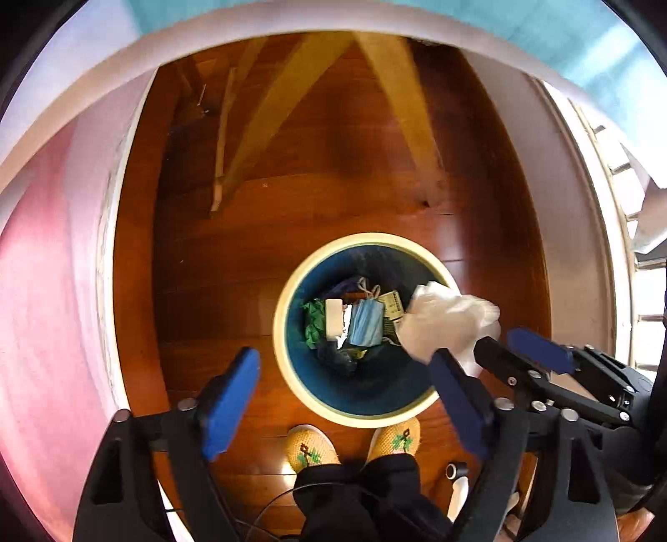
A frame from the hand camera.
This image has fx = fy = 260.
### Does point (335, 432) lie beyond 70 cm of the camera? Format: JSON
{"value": false}

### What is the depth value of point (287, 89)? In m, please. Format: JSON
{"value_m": 0.210}

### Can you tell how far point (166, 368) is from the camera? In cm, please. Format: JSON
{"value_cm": 48.7}

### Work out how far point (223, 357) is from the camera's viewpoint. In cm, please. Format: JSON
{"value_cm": 51.2}

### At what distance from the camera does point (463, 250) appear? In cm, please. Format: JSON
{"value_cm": 59.1}

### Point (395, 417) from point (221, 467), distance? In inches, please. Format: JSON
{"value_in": 20.8}

